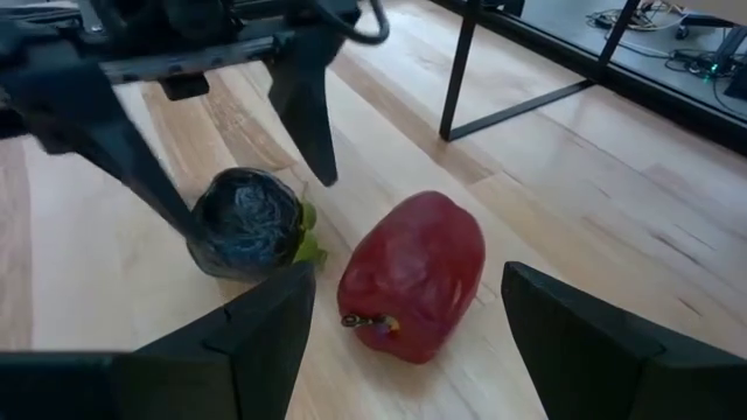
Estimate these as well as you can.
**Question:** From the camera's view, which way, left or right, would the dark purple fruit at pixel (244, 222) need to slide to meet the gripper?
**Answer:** Right.

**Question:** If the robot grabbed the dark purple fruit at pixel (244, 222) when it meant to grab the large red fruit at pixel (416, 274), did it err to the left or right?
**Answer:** Left.

